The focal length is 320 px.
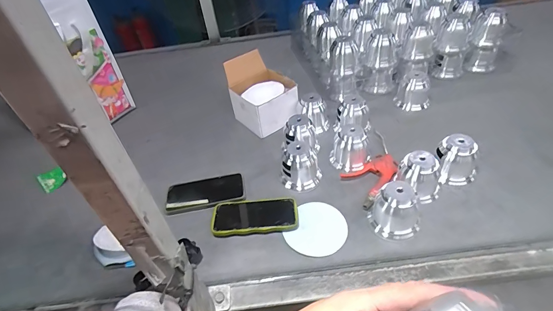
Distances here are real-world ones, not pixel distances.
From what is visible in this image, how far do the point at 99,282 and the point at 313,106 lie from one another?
0.58m

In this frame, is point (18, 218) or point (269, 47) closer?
point (18, 218)

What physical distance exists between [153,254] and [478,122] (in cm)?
76.9

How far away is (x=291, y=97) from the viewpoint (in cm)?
81.5

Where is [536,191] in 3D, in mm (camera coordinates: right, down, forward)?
(506, 69, 623)

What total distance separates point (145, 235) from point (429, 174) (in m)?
0.49

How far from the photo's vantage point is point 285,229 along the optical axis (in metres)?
0.60

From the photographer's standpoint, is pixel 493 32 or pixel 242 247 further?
pixel 493 32

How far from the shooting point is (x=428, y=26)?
0.86 m

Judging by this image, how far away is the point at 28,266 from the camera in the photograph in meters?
0.64

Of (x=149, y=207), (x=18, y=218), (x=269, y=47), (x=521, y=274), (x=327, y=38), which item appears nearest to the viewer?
(x=149, y=207)

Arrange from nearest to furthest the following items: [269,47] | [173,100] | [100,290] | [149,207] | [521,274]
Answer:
[149,207], [521,274], [100,290], [173,100], [269,47]

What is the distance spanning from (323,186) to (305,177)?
5.7 centimetres

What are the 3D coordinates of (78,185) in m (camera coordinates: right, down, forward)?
(-0.183, 0.028, 0.297)

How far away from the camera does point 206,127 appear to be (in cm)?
107.9

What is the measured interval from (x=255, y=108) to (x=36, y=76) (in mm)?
588

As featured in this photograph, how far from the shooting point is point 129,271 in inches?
22.81

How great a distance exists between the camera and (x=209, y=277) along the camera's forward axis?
55.4cm

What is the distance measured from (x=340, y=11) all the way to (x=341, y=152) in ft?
2.08

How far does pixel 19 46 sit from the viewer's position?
21.3 cm

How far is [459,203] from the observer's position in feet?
2.04

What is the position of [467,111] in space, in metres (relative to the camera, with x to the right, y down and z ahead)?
(0.476, -0.109, 0.800)

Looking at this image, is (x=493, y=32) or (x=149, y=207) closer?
(x=149, y=207)
